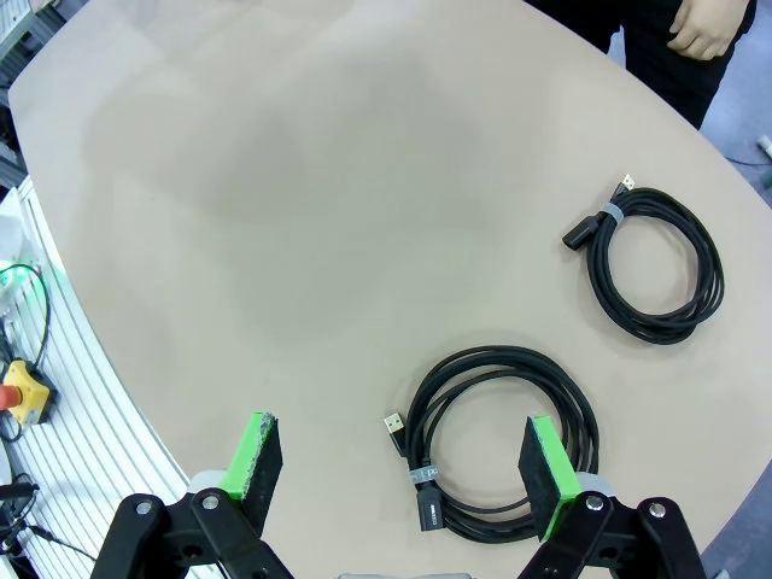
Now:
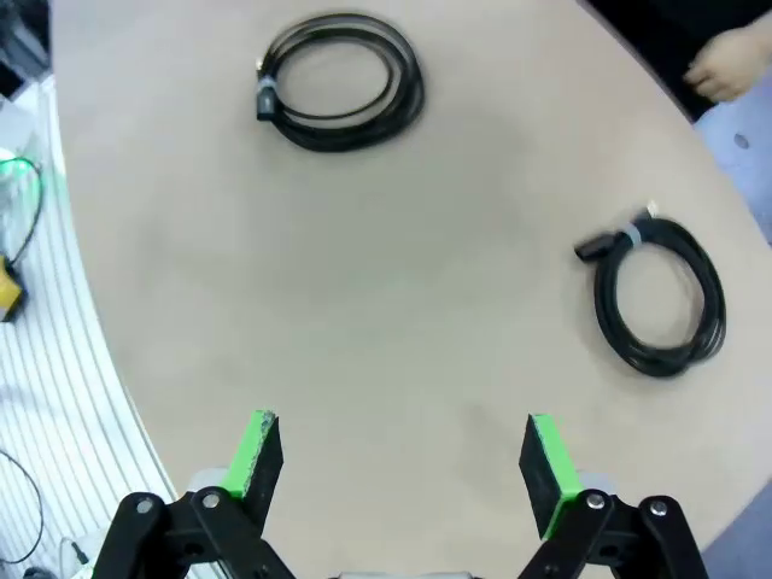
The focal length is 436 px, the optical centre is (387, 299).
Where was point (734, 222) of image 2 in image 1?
[710, 172]
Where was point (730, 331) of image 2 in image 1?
[729, 280]
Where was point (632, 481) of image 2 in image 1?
[665, 444]
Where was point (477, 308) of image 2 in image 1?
[482, 318]
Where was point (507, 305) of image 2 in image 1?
[510, 309]
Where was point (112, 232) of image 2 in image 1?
[127, 320]
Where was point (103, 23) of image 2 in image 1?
[65, 119]
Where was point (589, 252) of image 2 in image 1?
[576, 239]
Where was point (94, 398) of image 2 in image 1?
[144, 476]
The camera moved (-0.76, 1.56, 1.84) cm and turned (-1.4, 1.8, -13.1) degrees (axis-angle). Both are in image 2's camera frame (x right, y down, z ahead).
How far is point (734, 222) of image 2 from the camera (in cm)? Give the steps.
Match in image 1: (710, 172)
Lens distortion: too large to triangulate
Estimated depth ≈ 32.7 cm
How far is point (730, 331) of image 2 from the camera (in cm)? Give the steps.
Match in image 1: (729, 280)
Lens distortion: too large to triangulate
Estimated depth ≈ 30.9 cm
